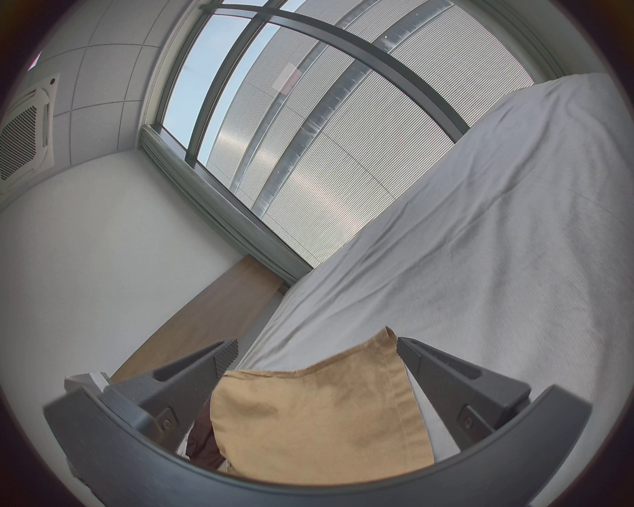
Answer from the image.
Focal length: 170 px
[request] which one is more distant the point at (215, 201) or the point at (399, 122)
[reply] The point at (215, 201).
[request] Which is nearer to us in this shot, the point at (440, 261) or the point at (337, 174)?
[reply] The point at (440, 261).
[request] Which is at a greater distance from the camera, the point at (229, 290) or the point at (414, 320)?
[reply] The point at (229, 290).
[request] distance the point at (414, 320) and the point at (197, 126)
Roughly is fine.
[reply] About 195 cm.
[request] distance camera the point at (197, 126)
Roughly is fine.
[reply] About 113 cm.
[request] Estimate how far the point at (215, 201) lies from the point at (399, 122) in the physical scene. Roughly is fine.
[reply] About 142 cm.
